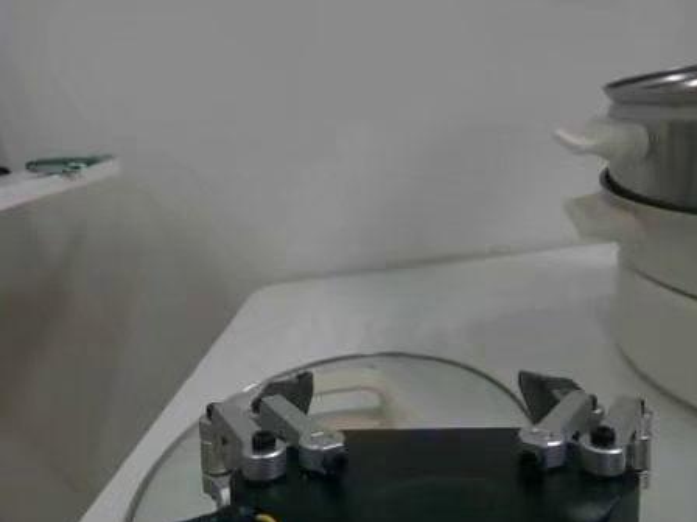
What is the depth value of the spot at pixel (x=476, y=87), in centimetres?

63.0 cm or so.

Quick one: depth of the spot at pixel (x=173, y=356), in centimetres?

Estimated at 82.5 cm.

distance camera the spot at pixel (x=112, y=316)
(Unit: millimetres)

That's 815 mm.

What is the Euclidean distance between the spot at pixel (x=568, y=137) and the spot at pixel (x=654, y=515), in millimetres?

244 mm

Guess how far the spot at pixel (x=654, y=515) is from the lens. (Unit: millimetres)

It's 274 mm away.

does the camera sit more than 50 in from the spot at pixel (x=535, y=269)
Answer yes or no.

no

